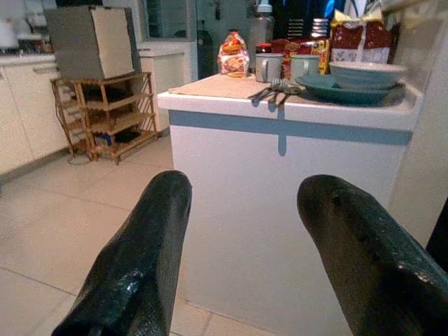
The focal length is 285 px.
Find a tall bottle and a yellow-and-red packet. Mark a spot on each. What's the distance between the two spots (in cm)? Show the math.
Tall bottle: pixel (262, 24), depth ≈ 96.4 cm
Yellow-and-red packet: pixel (234, 56), depth ≈ 92.2 cm
Gap across the image ≈ 15.9 cm
Depth gap = 96.4 - 92.2 = 4.2 cm
Straight-line distance = √(gap across the image² + depth gap²) = √(15.9² + 4.2²) = 16.4 cm
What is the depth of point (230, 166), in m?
0.696
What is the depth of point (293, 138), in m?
0.608
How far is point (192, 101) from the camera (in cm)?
64.1
